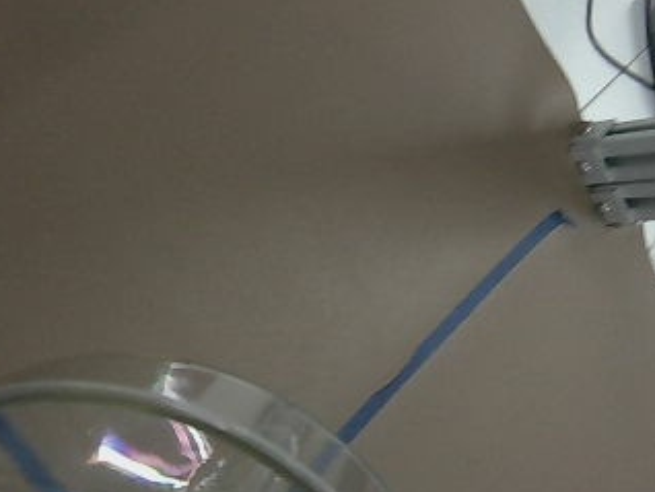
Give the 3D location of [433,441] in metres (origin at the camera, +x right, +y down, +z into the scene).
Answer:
(0.060, 0.110, 0.538)

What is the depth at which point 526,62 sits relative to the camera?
0.588 metres

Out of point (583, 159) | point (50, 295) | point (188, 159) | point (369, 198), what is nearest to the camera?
point (50, 295)

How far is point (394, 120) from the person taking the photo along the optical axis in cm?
52.6

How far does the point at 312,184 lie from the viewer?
0.497 m

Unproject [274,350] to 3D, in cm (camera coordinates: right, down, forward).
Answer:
(-2.6, 5.3, 48.6)

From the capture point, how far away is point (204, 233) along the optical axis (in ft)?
1.524

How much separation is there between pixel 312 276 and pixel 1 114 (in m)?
0.171

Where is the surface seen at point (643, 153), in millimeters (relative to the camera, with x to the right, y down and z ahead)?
(193, -57, 574)

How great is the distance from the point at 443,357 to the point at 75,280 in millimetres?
213

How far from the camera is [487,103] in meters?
0.565

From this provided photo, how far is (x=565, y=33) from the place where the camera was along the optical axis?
2.332ft

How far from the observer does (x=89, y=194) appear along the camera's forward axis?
1.426 ft

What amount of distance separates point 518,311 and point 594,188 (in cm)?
10.4

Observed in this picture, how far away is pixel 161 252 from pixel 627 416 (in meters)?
0.338

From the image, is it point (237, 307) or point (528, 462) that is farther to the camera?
point (528, 462)

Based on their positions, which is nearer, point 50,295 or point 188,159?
point 50,295

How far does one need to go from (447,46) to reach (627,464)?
0.293m

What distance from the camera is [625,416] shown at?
0.619 meters

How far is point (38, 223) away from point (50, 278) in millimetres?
25

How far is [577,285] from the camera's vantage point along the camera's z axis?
1.983ft

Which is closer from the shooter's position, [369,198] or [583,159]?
[369,198]

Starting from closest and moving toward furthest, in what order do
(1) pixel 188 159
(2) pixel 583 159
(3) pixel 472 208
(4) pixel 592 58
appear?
(1) pixel 188 159 → (3) pixel 472 208 → (2) pixel 583 159 → (4) pixel 592 58
